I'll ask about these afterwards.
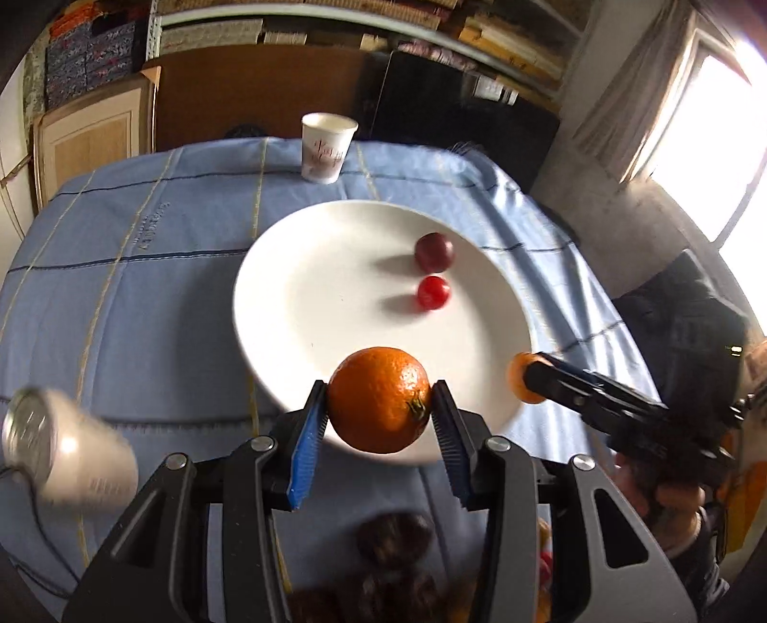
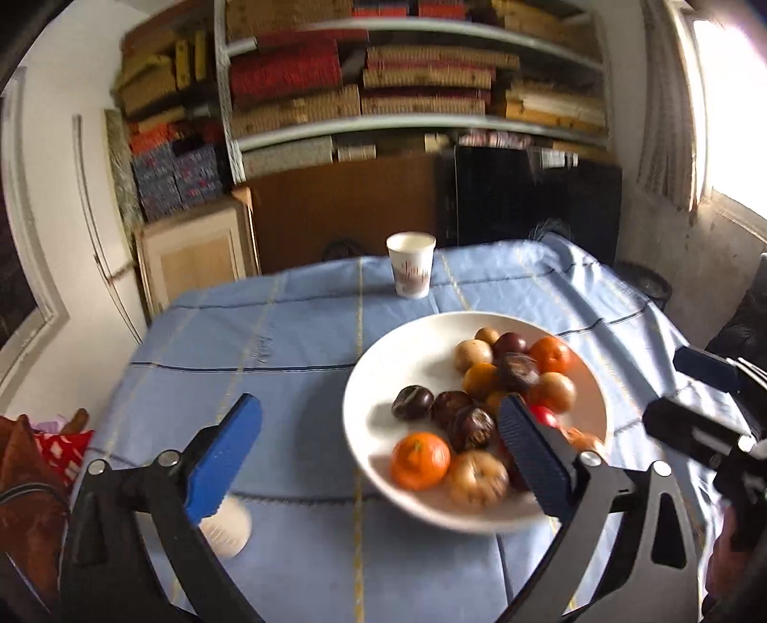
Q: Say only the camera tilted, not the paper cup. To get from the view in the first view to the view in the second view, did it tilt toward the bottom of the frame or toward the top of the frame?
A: toward the top of the frame
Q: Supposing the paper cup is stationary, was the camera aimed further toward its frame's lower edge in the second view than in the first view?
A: no
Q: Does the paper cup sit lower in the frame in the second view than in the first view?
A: yes
